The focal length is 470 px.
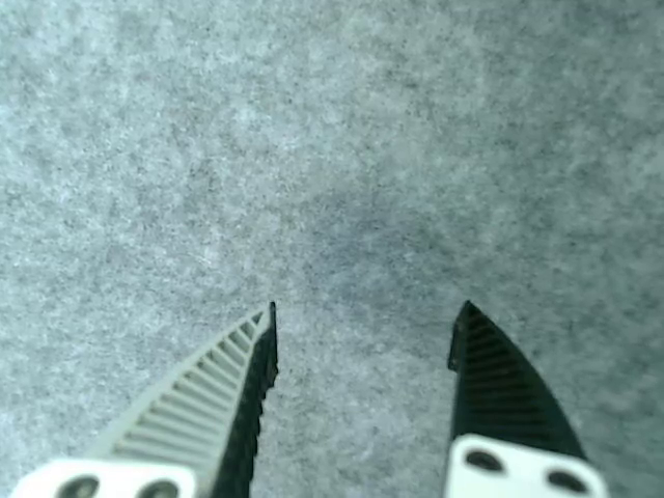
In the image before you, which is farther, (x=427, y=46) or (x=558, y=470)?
(x=427, y=46)

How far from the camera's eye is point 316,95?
0.442 ft

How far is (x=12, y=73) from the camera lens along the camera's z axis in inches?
5.45

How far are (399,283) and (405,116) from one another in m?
0.049

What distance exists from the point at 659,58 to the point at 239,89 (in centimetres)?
11.9

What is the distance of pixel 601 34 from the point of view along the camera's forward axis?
130mm

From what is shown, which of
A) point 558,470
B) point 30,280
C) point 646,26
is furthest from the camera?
point 30,280

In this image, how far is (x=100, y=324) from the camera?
0.504 feet

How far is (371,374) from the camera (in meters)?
0.152

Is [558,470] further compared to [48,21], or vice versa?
[48,21]

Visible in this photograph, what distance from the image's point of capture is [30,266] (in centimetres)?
15.1

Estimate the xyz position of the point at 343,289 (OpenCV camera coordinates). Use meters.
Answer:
(0.004, 0.013, 0.145)

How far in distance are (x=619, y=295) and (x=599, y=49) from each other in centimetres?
7.1

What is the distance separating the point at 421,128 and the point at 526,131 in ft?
0.098

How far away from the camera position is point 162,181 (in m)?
0.142

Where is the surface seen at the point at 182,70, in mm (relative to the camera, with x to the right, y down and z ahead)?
(-43, -51, 135)

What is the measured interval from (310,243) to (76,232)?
0.243 ft

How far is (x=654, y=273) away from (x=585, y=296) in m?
0.021

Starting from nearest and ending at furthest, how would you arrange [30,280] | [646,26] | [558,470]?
[558,470]
[646,26]
[30,280]

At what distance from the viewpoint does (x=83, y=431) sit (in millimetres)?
160

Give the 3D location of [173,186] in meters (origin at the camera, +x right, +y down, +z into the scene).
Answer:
(-0.047, -0.019, 0.142)

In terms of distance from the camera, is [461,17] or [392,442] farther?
[392,442]

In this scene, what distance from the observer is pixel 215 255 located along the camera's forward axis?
0.146 m
